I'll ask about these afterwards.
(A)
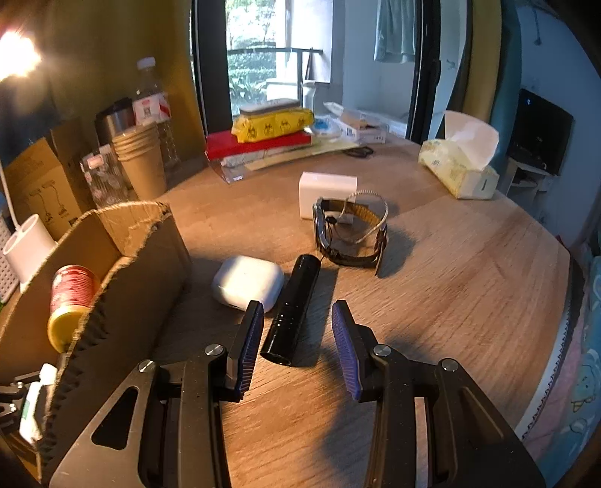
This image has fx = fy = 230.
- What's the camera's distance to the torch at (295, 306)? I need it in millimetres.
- The camera is 150 mm from the torch at (295, 306).
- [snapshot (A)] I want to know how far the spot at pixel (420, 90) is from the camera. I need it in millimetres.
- The camera is 687 mm from the spot at pixel (420, 90).
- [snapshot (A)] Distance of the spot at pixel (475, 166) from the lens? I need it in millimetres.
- Around 253 mm.
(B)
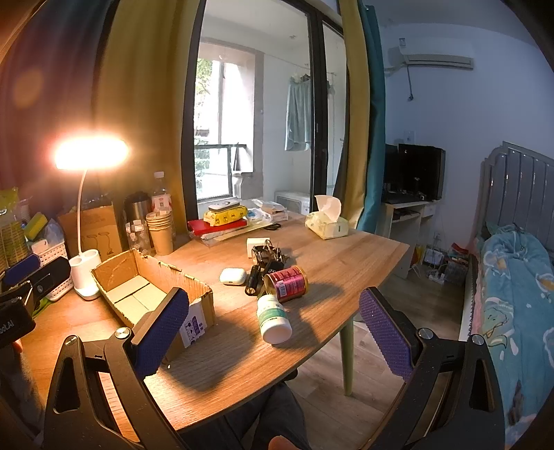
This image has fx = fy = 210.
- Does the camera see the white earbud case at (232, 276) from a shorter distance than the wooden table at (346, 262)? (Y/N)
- Y
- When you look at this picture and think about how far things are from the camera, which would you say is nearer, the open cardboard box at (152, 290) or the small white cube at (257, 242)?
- The open cardboard box is closer.
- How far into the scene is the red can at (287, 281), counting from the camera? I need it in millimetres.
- Looks like 343 mm.
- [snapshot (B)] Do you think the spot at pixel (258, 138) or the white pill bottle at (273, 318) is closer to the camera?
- The nearer one is the white pill bottle at (273, 318).
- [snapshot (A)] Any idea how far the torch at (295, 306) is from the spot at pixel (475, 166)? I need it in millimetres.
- Best guess: 325 mm.
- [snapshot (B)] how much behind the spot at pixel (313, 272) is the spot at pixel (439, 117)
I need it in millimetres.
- That's about 915 mm.
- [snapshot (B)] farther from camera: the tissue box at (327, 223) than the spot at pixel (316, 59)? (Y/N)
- N
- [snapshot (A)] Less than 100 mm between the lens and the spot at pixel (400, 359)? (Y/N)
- Y
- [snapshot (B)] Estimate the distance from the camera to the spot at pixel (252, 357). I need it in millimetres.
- Approximately 245 mm.
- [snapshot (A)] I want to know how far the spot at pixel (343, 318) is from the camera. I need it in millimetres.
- Around 100 mm.
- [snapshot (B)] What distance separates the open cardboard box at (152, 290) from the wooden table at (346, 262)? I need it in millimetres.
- Looks like 436 mm.
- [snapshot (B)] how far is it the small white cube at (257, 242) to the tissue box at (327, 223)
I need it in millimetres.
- Approximately 224 mm.
